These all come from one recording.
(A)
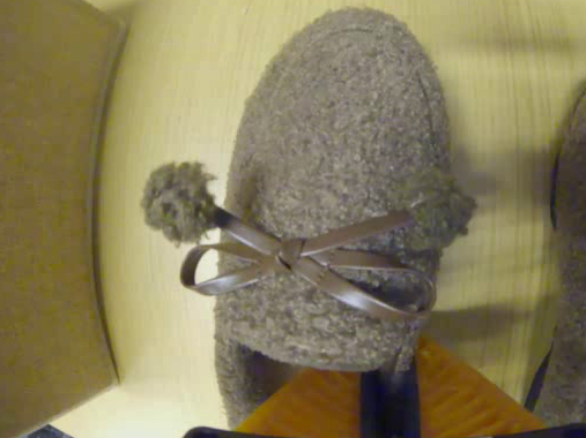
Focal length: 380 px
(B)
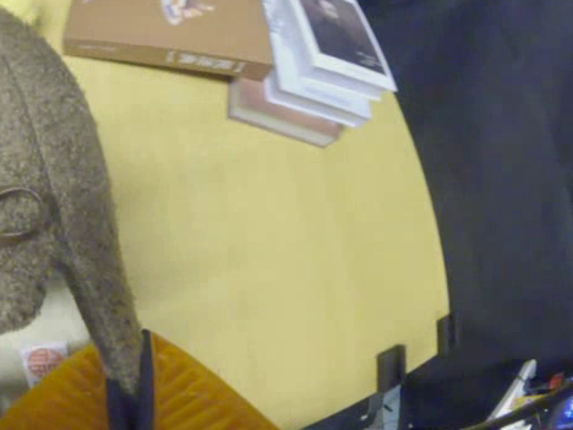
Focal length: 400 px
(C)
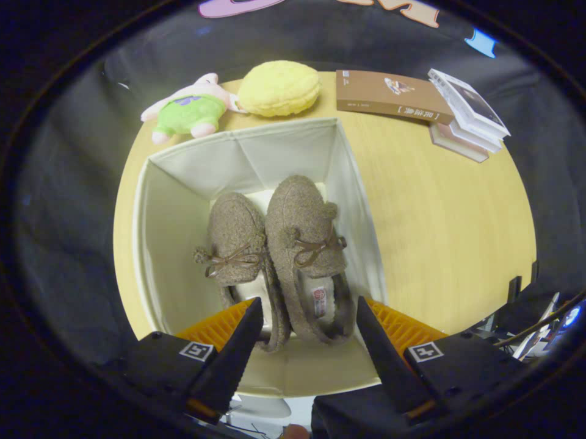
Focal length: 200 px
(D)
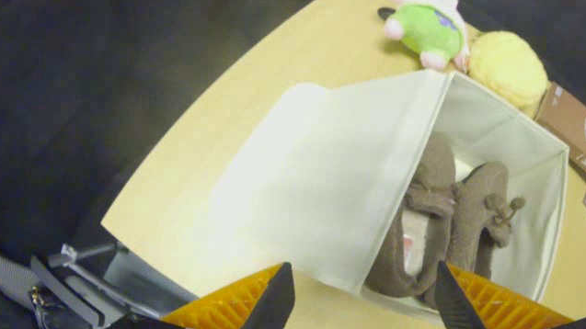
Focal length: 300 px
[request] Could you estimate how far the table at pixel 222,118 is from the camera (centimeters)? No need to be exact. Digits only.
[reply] 44
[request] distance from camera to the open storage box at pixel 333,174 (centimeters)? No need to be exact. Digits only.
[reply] 30
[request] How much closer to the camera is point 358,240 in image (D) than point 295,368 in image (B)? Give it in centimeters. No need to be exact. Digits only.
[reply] 25
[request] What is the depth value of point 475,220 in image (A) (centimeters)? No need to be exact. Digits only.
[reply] 17
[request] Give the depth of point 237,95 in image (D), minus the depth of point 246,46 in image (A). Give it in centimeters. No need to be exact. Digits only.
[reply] 26
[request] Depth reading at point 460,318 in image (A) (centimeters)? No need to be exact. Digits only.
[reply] 17
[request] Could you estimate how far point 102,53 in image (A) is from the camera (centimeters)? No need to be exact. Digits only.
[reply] 19
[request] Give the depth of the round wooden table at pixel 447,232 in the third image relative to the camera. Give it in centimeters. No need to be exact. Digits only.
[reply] 29
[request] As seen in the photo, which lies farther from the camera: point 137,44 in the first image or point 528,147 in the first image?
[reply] point 137,44 in the first image
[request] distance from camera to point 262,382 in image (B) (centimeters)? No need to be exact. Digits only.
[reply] 45
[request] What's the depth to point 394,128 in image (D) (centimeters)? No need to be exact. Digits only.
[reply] 27
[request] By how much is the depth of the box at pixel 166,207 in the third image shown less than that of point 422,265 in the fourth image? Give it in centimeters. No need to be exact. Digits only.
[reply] 12
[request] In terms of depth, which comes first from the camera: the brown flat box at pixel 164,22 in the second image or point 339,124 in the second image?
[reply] brown flat box at pixel 164,22 in the second image
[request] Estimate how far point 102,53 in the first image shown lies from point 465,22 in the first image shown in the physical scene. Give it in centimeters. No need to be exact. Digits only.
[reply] 21
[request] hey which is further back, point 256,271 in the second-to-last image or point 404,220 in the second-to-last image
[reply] point 404,220 in the second-to-last image
